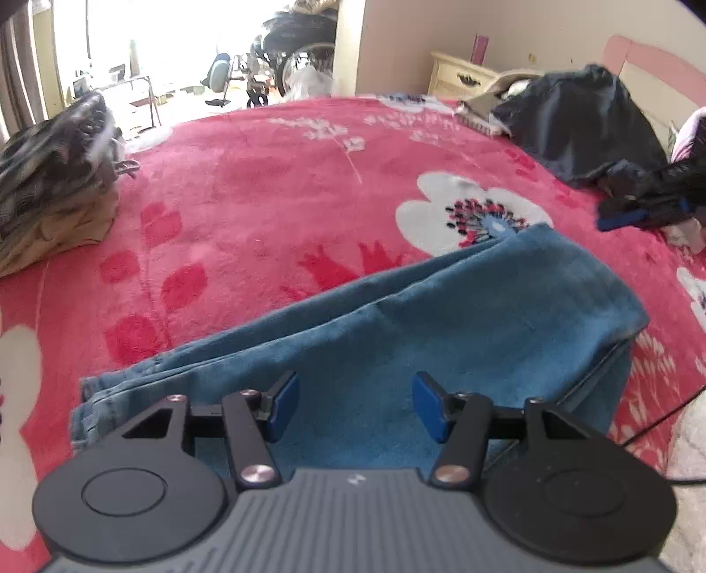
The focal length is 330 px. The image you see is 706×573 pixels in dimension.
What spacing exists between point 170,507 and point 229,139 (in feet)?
1.40

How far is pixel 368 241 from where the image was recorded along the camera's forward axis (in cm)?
26.4

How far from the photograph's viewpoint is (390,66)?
135.9 centimetres

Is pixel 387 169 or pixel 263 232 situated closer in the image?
pixel 263 232

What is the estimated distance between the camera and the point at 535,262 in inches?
8.84

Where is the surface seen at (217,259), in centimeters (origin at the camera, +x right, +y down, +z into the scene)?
(-10.7, -3.4, 24.2)

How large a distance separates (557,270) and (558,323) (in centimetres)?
5.1

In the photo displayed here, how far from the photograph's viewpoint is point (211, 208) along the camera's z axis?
280 millimetres

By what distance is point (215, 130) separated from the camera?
38.3 cm

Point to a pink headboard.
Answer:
[652,57]

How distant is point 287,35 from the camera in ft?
4.55

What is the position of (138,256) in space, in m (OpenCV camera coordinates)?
(-0.184, -0.040, 0.236)

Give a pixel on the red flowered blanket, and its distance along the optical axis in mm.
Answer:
[274,185], 307 mm

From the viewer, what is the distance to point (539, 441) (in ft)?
0.22

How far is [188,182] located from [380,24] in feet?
4.98

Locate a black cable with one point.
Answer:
(665,417)

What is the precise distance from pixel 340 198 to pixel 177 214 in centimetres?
15.7

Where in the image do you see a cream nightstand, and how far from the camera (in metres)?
(463, 73), 1.158 metres

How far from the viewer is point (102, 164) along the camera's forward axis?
0.26m

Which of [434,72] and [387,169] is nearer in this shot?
[387,169]

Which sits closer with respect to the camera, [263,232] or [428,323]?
[428,323]
